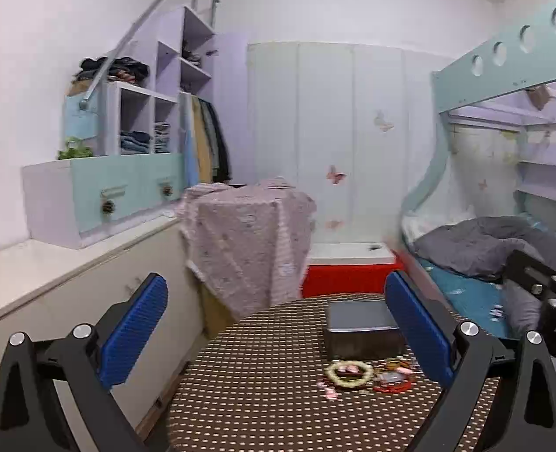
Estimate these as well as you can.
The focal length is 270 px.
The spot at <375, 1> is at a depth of 142 centimetres.
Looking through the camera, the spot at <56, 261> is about 60 centimetres away.
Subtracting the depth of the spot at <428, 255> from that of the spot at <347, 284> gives 23 centimetres.
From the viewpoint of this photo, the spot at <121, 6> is 95 centimetres away.
